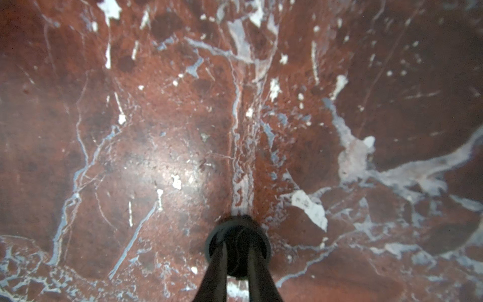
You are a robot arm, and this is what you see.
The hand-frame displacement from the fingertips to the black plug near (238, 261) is 0.1 cm to the right, 0.5 cm down and 0.3 cm back.
